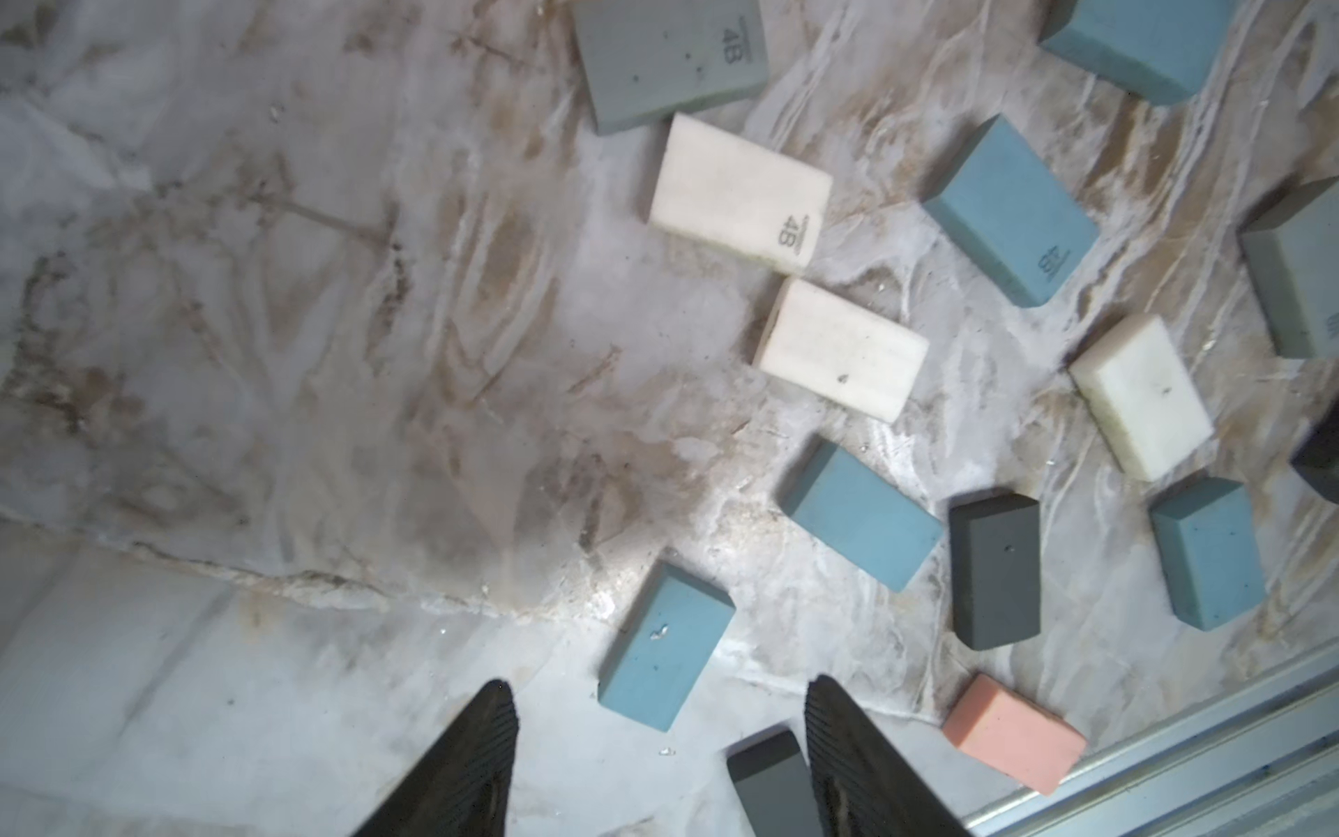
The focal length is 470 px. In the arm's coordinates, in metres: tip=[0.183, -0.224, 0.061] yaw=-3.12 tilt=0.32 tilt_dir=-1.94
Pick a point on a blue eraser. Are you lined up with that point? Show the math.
Blue eraser: at (667, 646)
Where the gripper would land: (642, 581)
Gap right in the picture: about 0.007 m
Gap up in the picture: about -0.016 m
Picture right, in the arm's axes = (cos(yaw), sin(yaw)) = (cos(-3.12), sin(-3.12)) = (-1.000, -0.022)
Picture up, in the arm's axes = (-sin(yaw), cos(yaw)) = (0.022, -1.000)
Move = gap right * picture right + gap up * picture up = 0.007 * (-1.000, -0.022) + (-0.016) * (0.022, -1.000) = (-0.007, 0.016) m
Target = tip + move = (0.183, -0.224) + (-0.007, 0.016) = (0.176, -0.208) m
Distance to move = sqrt((-0.007)^2 + 0.016^2) = 0.017 m
Lined up (within 0.02 m)? 0.017 < 0.02, so yes
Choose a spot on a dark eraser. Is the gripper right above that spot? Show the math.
Dark eraser: at (768, 787)
Where the gripper would land: (642, 581)
Gap right in the picture: about 0.040 m
Gap up in the picture: about -0.067 m
Picture right, in the arm's axes = (cos(yaw), sin(yaw)) = (cos(-3.12), sin(-3.12)) = (-1.000, -0.022)
Picture up, in the arm's axes = (-sin(yaw), cos(yaw)) = (0.022, -1.000)
Move = gap right * picture right + gap up * picture up = 0.040 * (-1.000, -0.022) + (-0.067) * (0.022, -1.000) = (-0.041, 0.066) m
Target = tip + move = (0.183, -0.224) + (-0.041, 0.066) = (0.142, -0.158) m
Distance to move = sqrt((-0.041)^2 + 0.066^2) = 0.078 m
Lined up (within 0.02 m)? 0.078 >= 0.02, so no
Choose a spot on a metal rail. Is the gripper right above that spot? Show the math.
Metal rail: at (1194, 761)
Where the gripper would land: (642, 581)
Gap right in the picture: about 0.215 m
Gap up in the picture: about -0.083 m
Picture right, in the arm's axes = (cos(yaw), sin(yaw)) = (cos(-3.12), sin(-3.12)) = (-1.000, -0.022)
Picture up, in the arm's axes = (-sin(yaw), cos(yaw)) = (0.022, -1.000)
Move = gap right * picture right + gap up * picture up = 0.215 * (-1.000, -0.022) + (-0.083) * (0.022, -1.000) = (-0.217, 0.078) m
Target = tip + move = (0.183, -0.224) + (-0.217, 0.078) = (-0.034, -0.146) m
Distance to move = sqrt((-0.217)^2 + 0.078^2) = 0.231 m
Lined up (within 0.02 m)? 0.231 >= 0.02, so no
